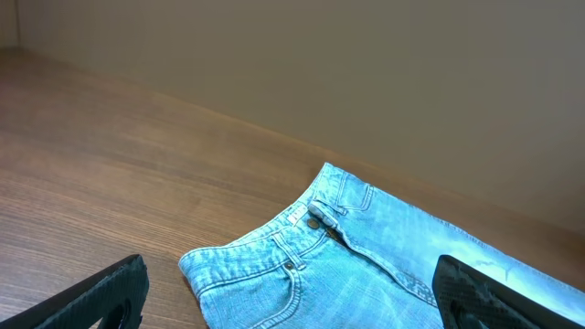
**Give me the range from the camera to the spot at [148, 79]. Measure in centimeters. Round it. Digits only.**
59

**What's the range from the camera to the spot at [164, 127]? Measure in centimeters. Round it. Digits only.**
49

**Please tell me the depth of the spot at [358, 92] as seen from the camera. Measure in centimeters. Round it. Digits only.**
57

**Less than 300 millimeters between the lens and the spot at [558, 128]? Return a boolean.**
False

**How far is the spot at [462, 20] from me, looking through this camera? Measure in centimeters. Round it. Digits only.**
49

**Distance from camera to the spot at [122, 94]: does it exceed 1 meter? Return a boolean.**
False

